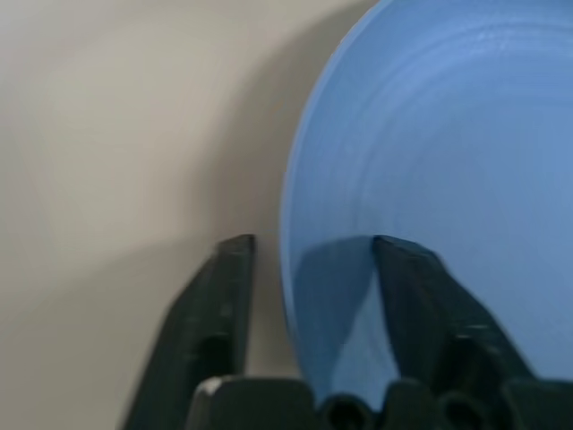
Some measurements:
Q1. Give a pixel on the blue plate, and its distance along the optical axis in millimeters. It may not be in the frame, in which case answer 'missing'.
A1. (x=447, y=180), 119 mm

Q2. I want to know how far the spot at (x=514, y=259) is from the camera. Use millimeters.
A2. 117 mm

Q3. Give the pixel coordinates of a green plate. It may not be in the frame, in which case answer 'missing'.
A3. missing

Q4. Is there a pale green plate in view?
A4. no

